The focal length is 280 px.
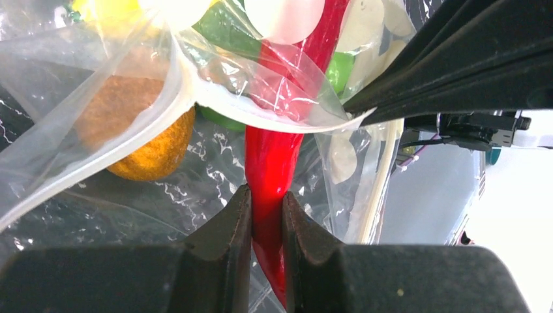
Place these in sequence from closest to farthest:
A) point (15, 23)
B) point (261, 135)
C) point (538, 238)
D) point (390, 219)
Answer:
point (261, 135) → point (15, 23) → point (390, 219) → point (538, 238)

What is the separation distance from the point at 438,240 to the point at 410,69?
70.8 cm

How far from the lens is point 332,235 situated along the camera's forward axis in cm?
8.3

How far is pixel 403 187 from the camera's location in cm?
49.5

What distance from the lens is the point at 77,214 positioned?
0.19m

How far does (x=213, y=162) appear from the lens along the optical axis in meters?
0.25

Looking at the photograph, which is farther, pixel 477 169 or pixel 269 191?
pixel 477 169

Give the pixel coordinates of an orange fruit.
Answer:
(146, 147)

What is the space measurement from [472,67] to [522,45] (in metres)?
0.01

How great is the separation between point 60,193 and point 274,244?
15.0 centimetres

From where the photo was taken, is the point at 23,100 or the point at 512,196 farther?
the point at 512,196

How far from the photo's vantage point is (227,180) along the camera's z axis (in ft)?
0.86

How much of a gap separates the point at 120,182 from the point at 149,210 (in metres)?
0.03

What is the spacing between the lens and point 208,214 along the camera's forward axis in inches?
9.96

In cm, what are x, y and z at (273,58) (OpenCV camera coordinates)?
(0.1, -3.7, 10.3)

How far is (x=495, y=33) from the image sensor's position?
0.09 meters

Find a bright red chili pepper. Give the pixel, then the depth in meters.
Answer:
[270,163], 0.124 meters

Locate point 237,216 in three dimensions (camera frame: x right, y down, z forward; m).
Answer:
(-0.012, 0.020, 0.100)

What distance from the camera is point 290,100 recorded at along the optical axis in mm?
109
